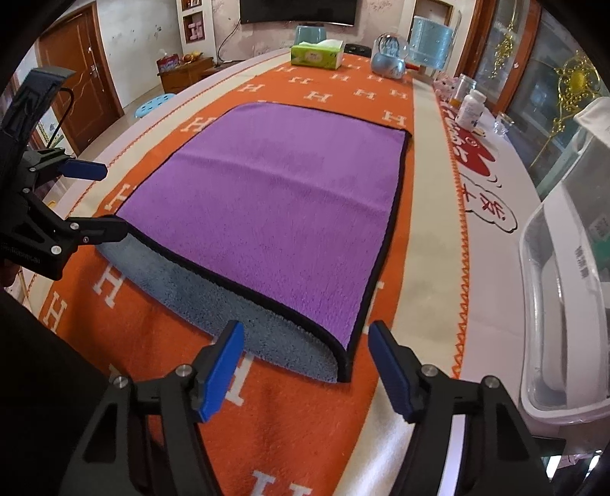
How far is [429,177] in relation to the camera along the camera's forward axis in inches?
10.26

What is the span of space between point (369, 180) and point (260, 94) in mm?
310

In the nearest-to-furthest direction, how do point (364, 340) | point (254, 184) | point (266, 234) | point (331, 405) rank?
1. point (331, 405)
2. point (364, 340)
3. point (266, 234)
4. point (254, 184)

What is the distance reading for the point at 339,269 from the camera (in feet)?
0.61

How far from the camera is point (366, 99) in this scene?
0.37 metres

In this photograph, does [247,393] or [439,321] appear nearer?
[247,393]

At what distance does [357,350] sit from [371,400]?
4.0cm

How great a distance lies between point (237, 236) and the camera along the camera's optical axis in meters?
0.20

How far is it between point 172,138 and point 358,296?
0.35 meters

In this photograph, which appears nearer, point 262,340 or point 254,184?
point 262,340

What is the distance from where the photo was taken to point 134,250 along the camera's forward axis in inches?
6.90

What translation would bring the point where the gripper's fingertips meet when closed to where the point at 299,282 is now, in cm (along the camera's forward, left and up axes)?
(5.0, 0.6, 2.1)

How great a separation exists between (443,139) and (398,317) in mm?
355

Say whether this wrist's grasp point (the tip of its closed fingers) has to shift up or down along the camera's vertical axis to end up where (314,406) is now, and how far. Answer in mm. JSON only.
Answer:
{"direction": "down", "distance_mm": 63}

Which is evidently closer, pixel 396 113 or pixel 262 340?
pixel 262 340

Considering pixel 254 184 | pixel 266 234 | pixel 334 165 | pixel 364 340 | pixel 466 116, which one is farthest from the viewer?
pixel 466 116

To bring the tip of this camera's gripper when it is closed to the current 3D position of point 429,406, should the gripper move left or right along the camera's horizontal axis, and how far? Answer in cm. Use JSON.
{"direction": "right", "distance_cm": 3.8}

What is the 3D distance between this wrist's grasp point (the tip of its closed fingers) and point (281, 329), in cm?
2.7

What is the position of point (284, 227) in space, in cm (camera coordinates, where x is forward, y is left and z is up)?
(20.3, 1.9, 3.0)

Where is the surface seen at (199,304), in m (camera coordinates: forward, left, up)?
(0.158, 0.079, -0.031)

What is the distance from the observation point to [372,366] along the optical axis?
0.506ft

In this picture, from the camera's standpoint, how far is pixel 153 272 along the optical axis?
0.17m

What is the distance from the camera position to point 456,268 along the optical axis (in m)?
0.20

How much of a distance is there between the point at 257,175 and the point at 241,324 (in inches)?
6.96

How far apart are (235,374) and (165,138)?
358 millimetres

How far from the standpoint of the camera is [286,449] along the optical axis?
123 millimetres

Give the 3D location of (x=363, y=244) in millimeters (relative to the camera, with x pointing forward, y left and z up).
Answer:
(199, -50, 16)
